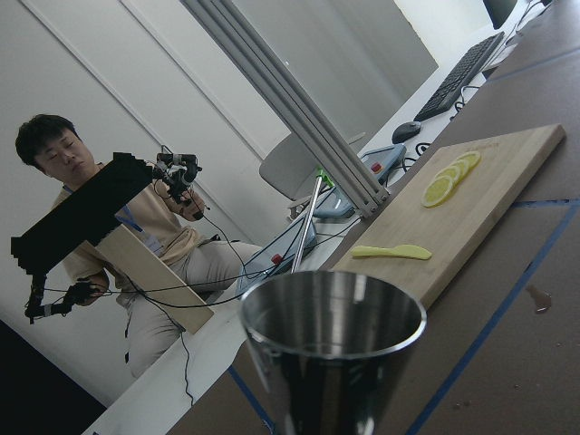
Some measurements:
Operator: Along the camera's optical axis, how much farther is the spot at (119, 414) than the spot at (537, 321)? A rough figure will do.
Robot: Approximately 0.8m.
Operator: depth of the spot at (446, 71)
A rough figure will do.
Robot: Approximately 1.6m.
Operator: Between the spot at (51, 91) and the spot at (446, 71), what's the distance? A rough figure will do.
Robot: Approximately 2.1m.
